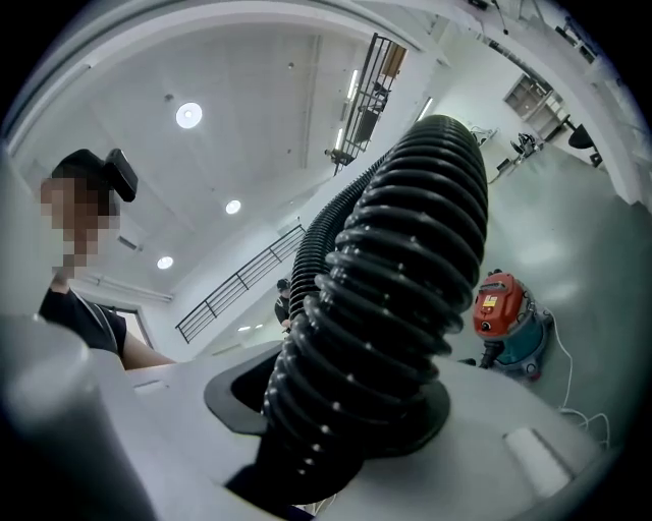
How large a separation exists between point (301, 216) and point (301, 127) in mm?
3777

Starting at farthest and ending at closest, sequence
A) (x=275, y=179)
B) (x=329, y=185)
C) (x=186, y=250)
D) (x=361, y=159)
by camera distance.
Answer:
(x=275, y=179)
(x=186, y=250)
(x=329, y=185)
(x=361, y=159)

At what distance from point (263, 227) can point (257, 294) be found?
9.184ft

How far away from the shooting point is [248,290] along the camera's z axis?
5083mm

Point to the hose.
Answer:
[397,295]

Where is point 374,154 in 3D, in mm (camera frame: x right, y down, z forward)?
(797, -1849, 2161)

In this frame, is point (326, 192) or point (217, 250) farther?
point (217, 250)

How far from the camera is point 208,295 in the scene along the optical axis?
4821mm

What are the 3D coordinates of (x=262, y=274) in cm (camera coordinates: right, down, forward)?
(-233.0, 31.3, 538.6)

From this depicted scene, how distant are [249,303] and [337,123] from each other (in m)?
8.636

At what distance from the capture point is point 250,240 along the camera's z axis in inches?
227.33

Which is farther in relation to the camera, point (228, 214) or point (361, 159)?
point (228, 214)

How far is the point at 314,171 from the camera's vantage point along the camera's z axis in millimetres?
7093

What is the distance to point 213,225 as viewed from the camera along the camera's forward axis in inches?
199.90

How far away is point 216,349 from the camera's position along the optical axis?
489.1 centimetres

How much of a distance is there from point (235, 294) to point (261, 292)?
3.179 feet

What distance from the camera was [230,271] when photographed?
5.253 meters

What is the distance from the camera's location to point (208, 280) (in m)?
5.006
